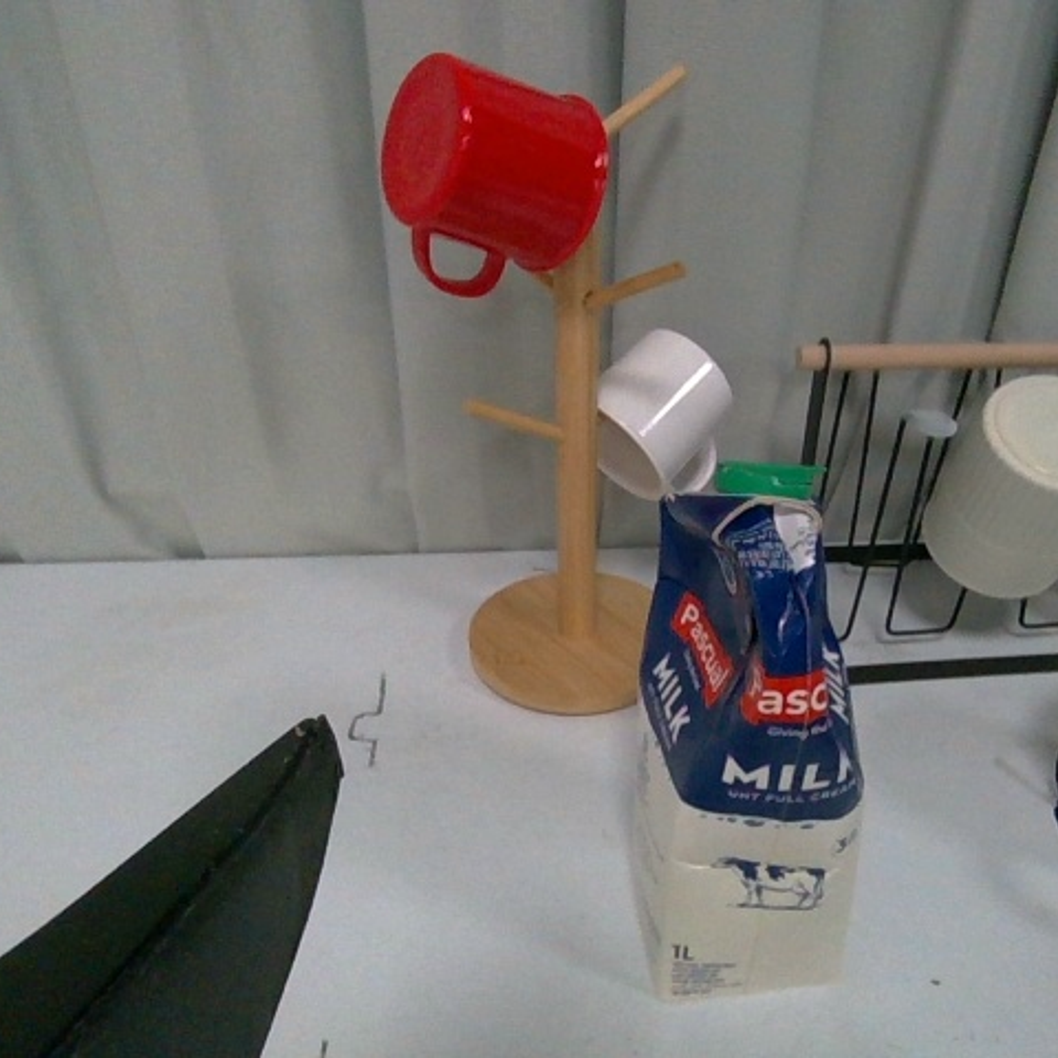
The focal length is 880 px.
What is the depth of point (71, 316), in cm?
49.7
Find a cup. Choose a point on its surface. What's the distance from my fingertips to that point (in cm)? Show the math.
Where the fingertips would meet: pixel (678, 728), depth: about 10.2 cm
Cup: pixel (497, 164), depth: about 33.6 cm
Ahead = object depth - fingertip depth = 33.6 - 10.2 = 23.4 cm
Right of the fingertips: about -4.9 cm
Down from the fingertips: about -16.6 cm
Distance = sqrt(ahead^2 + right^2 + down^2) = sqrt(23.4^2 + (-4.9)^2 + (-16.6)^2) = 29.1 cm
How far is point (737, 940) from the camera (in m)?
0.32
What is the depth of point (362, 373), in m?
0.52
